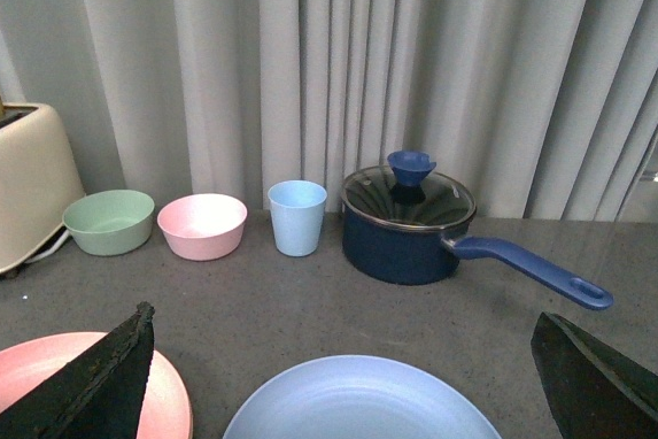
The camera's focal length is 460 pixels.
[request] Which image direction, right or left, takes a centred tool away from the long handle?
[reply] left
[request] Suppose a half-photo thumbnail must exclude the long handle. Which half, right or left, should it show?
[reply] left
